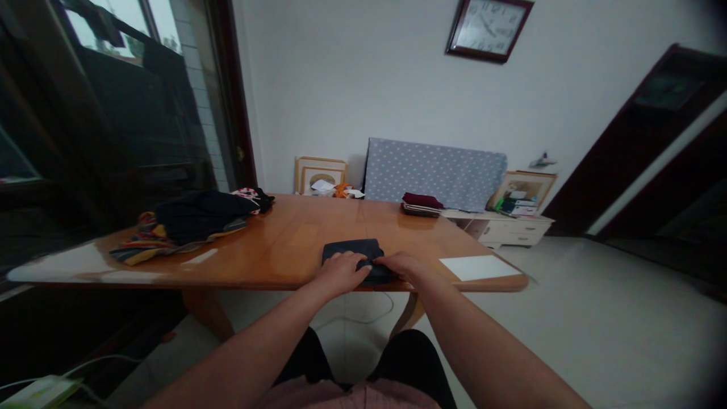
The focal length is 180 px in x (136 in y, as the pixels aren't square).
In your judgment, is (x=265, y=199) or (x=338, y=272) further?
(x=265, y=199)

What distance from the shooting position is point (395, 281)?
0.444m

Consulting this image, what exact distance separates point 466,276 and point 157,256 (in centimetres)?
82.3

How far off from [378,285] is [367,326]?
814 mm

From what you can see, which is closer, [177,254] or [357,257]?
[357,257]

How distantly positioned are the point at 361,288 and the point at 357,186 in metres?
1.345

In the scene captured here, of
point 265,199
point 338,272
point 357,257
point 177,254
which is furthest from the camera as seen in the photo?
point 265,199

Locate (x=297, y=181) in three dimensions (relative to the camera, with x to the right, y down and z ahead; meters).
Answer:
(-0.676, -0.375, 1.817)

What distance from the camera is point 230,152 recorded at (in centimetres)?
139.0

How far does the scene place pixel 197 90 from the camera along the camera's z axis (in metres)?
1.161

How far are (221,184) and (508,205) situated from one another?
2883mm

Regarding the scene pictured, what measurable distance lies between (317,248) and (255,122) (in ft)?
5.361

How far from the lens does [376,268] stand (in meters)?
0.439

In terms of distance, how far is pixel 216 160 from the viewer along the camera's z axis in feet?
4.763

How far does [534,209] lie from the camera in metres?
2.014

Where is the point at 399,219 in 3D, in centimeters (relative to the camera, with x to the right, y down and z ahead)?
(16.9, 6.0, 89.2)

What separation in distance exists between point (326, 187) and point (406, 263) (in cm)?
147.3

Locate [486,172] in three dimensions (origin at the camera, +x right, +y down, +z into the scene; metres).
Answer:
(1.154, -0.474, 1.719)

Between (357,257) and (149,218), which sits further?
(149,218)

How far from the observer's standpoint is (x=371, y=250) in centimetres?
48.9

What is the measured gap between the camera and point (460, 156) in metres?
1.589

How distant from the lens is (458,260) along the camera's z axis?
0.546 metres

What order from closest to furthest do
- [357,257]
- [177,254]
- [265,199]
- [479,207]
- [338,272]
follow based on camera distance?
1. [338,272]
2. [357,257]
3. [177,254]
4. [265,199]
5. [479,207]
